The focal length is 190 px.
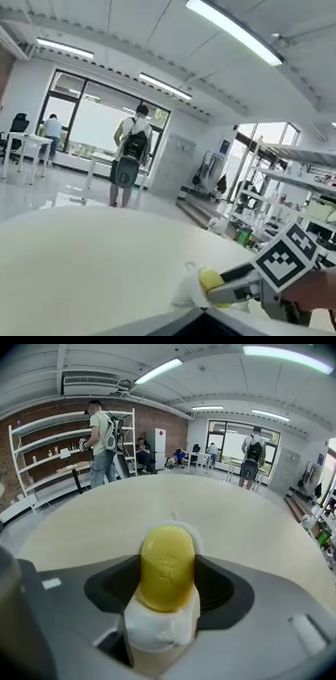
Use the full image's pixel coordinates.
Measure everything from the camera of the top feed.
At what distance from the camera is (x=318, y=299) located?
0.177 meters

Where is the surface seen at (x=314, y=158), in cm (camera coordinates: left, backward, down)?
(-204.5, -226.4, -24.6)

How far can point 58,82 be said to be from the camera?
16.516 ft

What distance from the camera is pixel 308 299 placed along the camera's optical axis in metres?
0.188

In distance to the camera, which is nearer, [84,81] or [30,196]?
[30,196]

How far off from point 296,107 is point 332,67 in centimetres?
133.4

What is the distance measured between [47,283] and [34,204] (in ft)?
8.895

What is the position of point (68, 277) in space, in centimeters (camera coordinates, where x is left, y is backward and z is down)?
(20.1, -31.4, 19.9)

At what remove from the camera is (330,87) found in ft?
7.184

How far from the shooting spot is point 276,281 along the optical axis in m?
0.211

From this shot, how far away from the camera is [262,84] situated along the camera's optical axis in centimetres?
316.3

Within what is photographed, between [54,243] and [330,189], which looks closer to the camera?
[54,243]

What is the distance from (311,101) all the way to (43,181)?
190.55 inches

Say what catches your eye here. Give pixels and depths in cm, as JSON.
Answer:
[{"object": "soap", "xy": [209, 276], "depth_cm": 33.4}]

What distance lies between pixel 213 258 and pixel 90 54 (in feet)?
14.144

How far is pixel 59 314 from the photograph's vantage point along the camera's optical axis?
0.724ft

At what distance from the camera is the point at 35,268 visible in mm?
304

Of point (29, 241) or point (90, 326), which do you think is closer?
point (90, 326)
